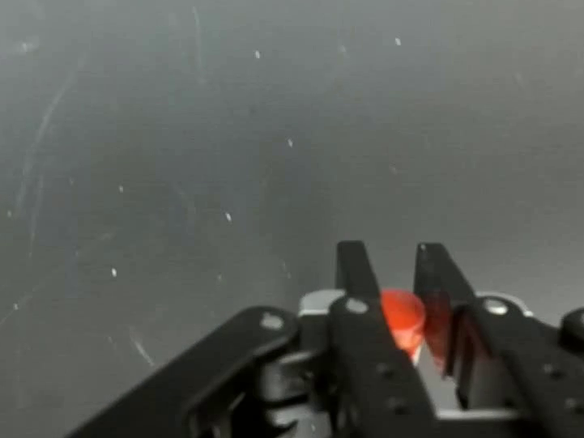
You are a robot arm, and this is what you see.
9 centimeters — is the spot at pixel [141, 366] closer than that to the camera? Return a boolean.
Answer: False
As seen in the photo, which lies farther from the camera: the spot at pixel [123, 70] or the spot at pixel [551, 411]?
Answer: Checking the spot at pixel [123, 70] against the spot at pixel [551, 411], the farther from the camera turns out to be the spot at pixel [123, 70].
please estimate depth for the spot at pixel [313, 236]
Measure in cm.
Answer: Relative to the camera, the spot at pixel [313, 236] sits at a depth of 22.3 centimeters.
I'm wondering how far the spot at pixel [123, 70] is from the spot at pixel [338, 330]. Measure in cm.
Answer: Measured in 3D, the distance from the spot at pixel [338, 330] to the spot at pixel [123, 70] is 12.2 centimeters.
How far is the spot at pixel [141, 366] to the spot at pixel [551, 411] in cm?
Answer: A string stretched from the spot at pixel [141, 366] to the spot at pixel [551, 411] would measure 17.0 centimeters.
